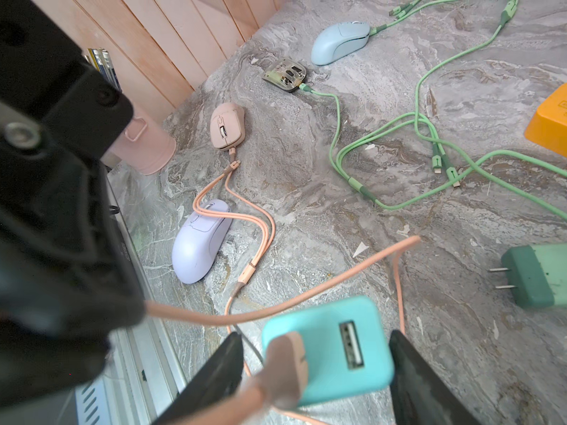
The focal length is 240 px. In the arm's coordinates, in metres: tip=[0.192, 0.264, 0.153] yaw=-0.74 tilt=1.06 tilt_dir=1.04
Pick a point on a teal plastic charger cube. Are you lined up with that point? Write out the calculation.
Teal plastic charger cube: pixel (372, 353)
Going straight down, the gripper lands at: (318, 345)
Error right in the picture ≈ 0.024 m
Error up in the picture ≈ -0.004 m
Picture right, in the arm's axes = (cos(yaw), sin(yaw)) = (cos(-0.74), sin(-0.74)) = (0.738, -0.674)
Picture up, in the arm's axes = (-sin(yaw), cos(yaw)) = (0.674, 0.738)
Move = error right × picture right + error up × picture up = 0.024 × (0.738, -0.674) + (-0.004) × (0.674, 0.738) = (0.015, -0.019) m
Goal = tip + move = (0.192, 0.264) + (0.015, -0.019) = (0.207, 0.245) m
Distance to move = √(0.015² + (-0.019)²) = 0.024 m
Lined up (within 0.02 m)? 0.024 ≥ 0.02, so no
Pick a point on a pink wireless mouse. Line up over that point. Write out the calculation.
Pink wireless mouse: pixel (227, 127)
Going straight down, the gripper lands at: (318, 345)
Error right in the picture ≈ -0.202 m
Error up in the picture ≈ 0.315 m
Picture right, in the arm's axes = (cos(yaw), sin(yaw)) = (cos(-0.74), sin(-0.74)) = (0.738, -0.674)
Picture up, in the arm's axes = (-sin(yaw), cos(yaw)) = (0.674, 0.738)
Move = error right × picture right + error up × picture up = -0.202 × (0.738, -0.674) + 0.315 × (0.674, 0.738) = (0.063, 0.369) m
Goal = tip + move = (0.192, 0.264) + (0.063, 0.369) = (0.255, 0.633) m
Distance to move = √(0.063² + 0.369²) = 0.374 m
Lined up before the move (within 0.02 m)? 0.374 ≥ 0.02, so no
